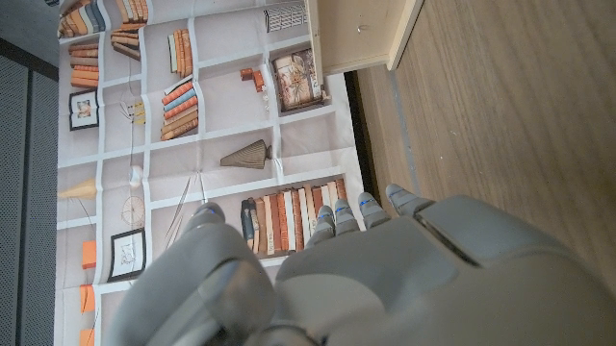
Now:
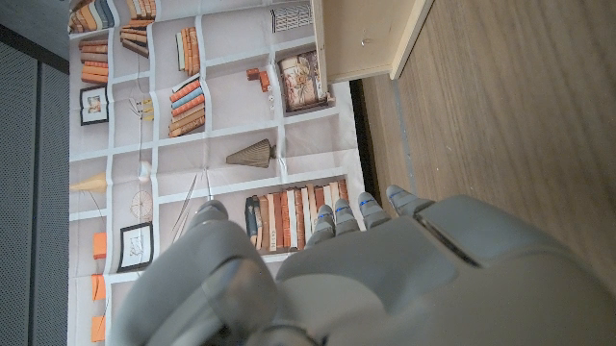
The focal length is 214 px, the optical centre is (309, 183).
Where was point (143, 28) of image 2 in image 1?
[135, 31]
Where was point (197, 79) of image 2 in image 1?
[190, 80]
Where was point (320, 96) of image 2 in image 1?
[315, 95]
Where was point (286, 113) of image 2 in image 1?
[281, 113]
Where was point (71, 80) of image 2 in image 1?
[61, 85]
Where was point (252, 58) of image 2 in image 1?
[246, 58]
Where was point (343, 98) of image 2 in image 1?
[339, 95]
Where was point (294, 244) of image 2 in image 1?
[292, 247]
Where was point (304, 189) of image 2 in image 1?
[301, 190]
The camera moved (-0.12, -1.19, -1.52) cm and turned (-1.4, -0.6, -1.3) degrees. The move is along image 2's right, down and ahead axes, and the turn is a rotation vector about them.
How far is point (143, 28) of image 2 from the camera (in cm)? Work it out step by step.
Match in image 1: (135, 31)
Lens distortion: small, but non-square pixels can throw off triangulation
Estimated depth ≈ 63.8 cm
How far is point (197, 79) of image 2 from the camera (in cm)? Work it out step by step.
Match in image 1: (190, 80)
Lens distortion: small, but non-square pixels can throw off triangulation
Estimated depth ≈ 59.6 cm
